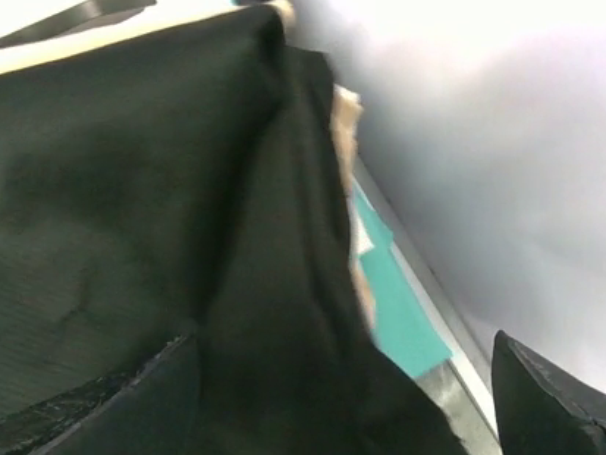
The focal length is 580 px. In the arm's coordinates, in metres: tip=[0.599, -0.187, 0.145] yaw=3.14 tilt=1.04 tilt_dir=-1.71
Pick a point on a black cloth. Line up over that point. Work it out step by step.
Black cloth: pixel (99, 201)
Spot straight below the gripper: (343, 350)
Offset right in the image: about -0.059 m
Offset up in the image: about 0.034 m
Image right, in the arm's axes = (cos(yaw), sin(yaw)) = (cos(3.14), sin(3.14)) = (-1.000, 0.002)
Image up, in the arm's axes = (-sin(yaw), cos(yaw)) = (-0.002, -1.000)
Move = offset right * image right + offset up * image up = -0.059 * (-1.000, 0.002) + 0.034 * (-0.002, -1.000) = (0.059, -0.034) m
Target = tip + move = (0.599, -0.187) + (0.059, -0.034) = (0.658, -0.221) m
Distance to move = sqrt(0.059^2 + (-0.034)^2) = 0.068 m
Lined up to begin with (within 0.02 m)? 0.068 >= 0.02, so no
